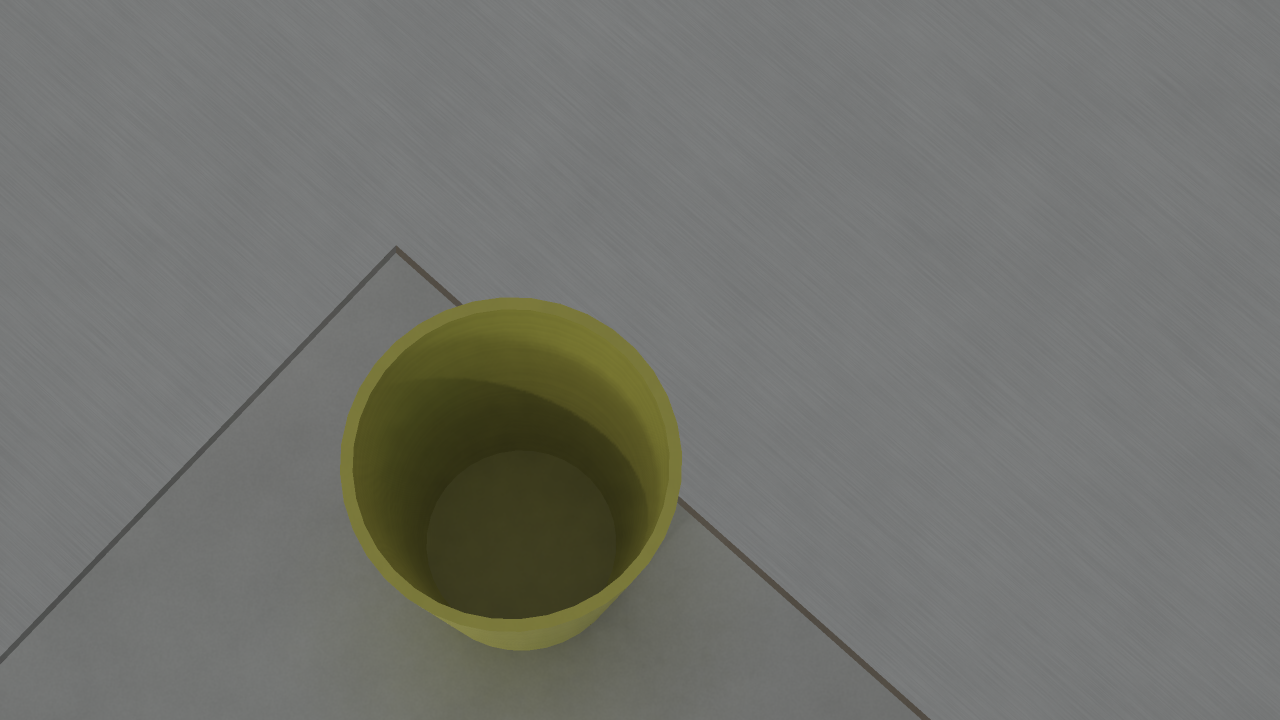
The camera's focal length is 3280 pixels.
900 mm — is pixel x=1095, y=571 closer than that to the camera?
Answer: No
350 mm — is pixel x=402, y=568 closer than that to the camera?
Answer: No
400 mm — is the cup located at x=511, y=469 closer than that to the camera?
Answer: No
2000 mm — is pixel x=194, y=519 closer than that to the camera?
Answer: Yes
